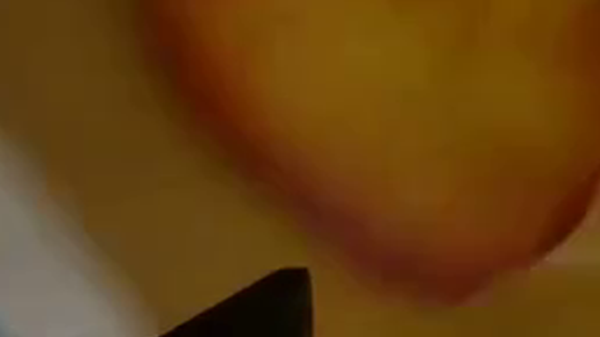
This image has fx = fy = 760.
### Estimate how far from the lens the apple @ column 398, row 75 is.
(a) 14.0 cm
(b) 9.4 cm
a

### Estimate the distance between the camera and the surface at column 350, row 314.
(a) 10.8 cm
(b) 37.4 cm
(c) 69.8 cm
(d) 20.1 cm
d

### Need depth of the surface at column 336, row 36 from the camera.
(a) 13.9 cm
(b) 8.7 cm
(c) 5.4 cm
(d) 3.4 cm
a

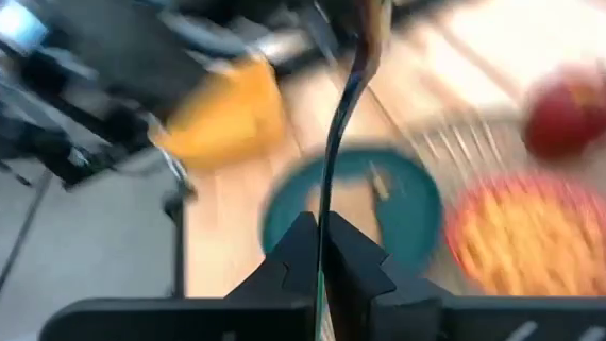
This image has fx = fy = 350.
### Estimate how far from the lens the surface at column 480, row 77 is.
(a) 99.6 cm
(b) 23.1 cm
(c) 47.9 cm
(d) 206.9 cm
c

### Estimate the distance between the camera and the surface at column 594, row 45.
(a) 17.8 cm
(b) 44.3 cm
(c) 70.0 cm
(d) 28.1 cm
b

### Need depth of the surface at column 94, row 164 from the camera.
(a) 34.3 cm
(b) 66.4 cm
(c) 17.7 cm
b

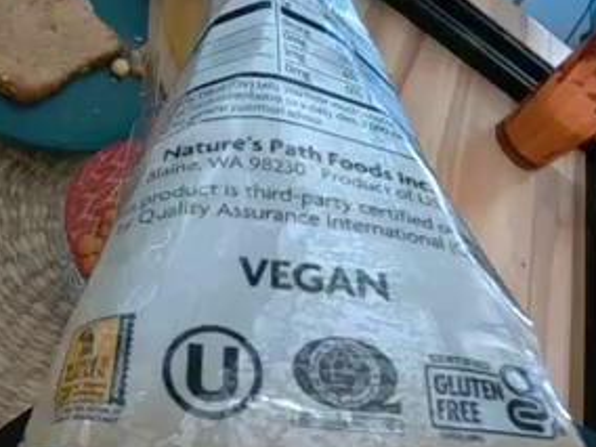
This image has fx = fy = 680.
### Estimate how far from the lens the surface at column 55, row 137 is.
(a) 72.1 cm
(b) 40.5 cm
b

### Estimate the distance between the camera and the surface at column 538, row 395.
(a) 7.2 cm
(b) 14.4 cm
a

### Need depth of the surface at column 336, row 64 from the camera.
(a) 10.4 cm
(b) 20.7 cm
a

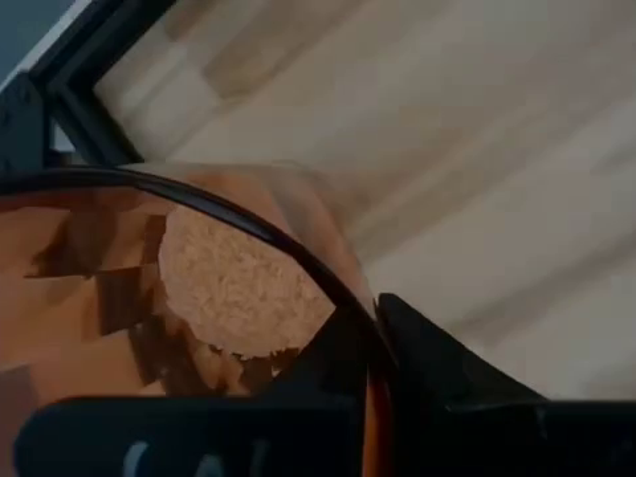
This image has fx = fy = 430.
### Estimate how far from the lens the surface at column 610, row 350 is.
(a) 60.6 cm
(b) 35.5 cm
(c) 20.8 cm
c

### Estimate the distance between the camera and the surface at column 296, row 154.
(a) 23.0 cm
(b) 11.7 cm
a

### Need depth of the surface at column 31, row 441 from the camera.
(a) 3.6 cm
(b) 2.1 cm
a

